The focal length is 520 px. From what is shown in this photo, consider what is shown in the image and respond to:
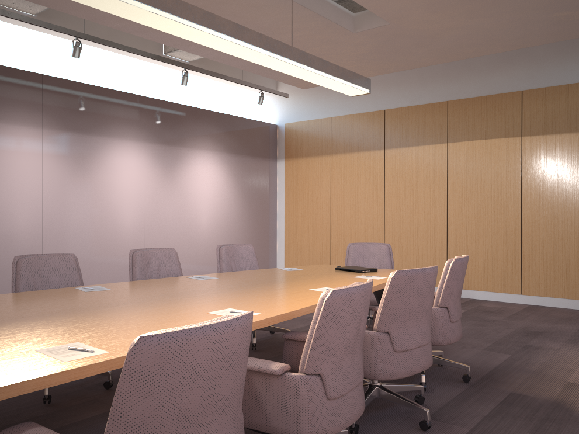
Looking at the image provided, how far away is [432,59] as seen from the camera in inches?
242

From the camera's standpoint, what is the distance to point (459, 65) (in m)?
7.97

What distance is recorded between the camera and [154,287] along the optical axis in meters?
3.58

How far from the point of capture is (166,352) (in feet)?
4.41

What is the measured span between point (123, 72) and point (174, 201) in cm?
210

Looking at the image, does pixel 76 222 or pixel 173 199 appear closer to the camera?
pixel 76 222

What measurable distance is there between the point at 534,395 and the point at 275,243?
6.89 m

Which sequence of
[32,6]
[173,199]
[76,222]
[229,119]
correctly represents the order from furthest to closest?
[229,119] > [173,199] > [76,222] > [32,6]

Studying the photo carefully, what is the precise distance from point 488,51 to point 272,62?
10.3ft

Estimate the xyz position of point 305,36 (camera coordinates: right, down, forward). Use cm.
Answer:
(17, -186, 534)

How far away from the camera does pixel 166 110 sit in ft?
26.5

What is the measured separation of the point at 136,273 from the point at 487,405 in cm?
292

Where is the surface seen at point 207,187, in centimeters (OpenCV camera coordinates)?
(-140, -50, 877)

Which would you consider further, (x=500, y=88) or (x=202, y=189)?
(x=202, y=189)

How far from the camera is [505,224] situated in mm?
7545

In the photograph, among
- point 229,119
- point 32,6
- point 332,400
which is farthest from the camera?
point 229,119

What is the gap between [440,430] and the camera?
3.02m

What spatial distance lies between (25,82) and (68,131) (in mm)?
767

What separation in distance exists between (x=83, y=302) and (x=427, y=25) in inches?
158

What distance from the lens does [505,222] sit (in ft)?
24.8

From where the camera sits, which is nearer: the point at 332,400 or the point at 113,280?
the point at 332,400

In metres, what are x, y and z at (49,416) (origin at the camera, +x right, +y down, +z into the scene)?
(-1.49, 1.24, 3.20)

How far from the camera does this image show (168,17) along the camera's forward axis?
3012 mm
